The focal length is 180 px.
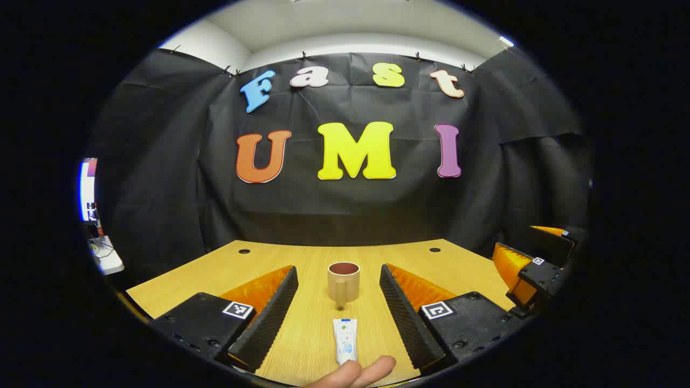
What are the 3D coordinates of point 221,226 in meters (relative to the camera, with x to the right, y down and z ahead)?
(-0.599, 0.152, 0.691)

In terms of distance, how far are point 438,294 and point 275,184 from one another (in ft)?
2.382

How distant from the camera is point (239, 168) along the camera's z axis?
0.697 m

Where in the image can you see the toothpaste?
(345,339)

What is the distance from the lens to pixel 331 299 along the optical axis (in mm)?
343

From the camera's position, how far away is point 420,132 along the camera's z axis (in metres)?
0.694

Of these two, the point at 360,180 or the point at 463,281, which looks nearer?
the point at 463,281

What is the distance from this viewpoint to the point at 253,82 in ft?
2.234

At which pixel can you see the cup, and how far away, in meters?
(343, 281), 0.303 meters

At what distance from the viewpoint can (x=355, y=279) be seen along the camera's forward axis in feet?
1.076

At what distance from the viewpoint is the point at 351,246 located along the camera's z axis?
2.331ft

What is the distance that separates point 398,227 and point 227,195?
80.6cm

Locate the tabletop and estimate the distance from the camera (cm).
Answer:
(463, 267), 42.7 cm

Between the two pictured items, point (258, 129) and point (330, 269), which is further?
point (258, 129)

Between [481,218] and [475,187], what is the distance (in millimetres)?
173

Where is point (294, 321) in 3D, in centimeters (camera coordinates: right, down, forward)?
(-9.7, 27.7, 24.8)

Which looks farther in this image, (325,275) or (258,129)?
(258,129)

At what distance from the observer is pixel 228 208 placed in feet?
2.270

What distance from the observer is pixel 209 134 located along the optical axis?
0.668 meters

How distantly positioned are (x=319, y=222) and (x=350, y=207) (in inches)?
5.81
